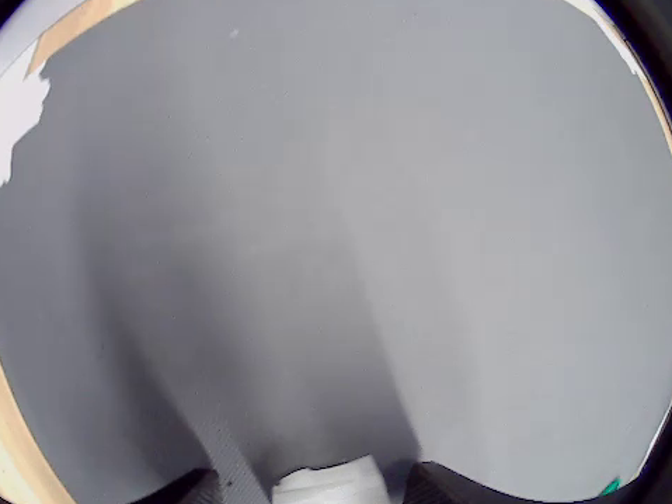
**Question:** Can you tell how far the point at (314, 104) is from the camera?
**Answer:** 81 millimetres

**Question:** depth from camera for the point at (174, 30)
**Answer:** 77 millimetres

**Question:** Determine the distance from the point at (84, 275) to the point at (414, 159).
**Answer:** 78 millimetres

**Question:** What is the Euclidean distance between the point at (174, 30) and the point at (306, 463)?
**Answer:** 113 millimetres

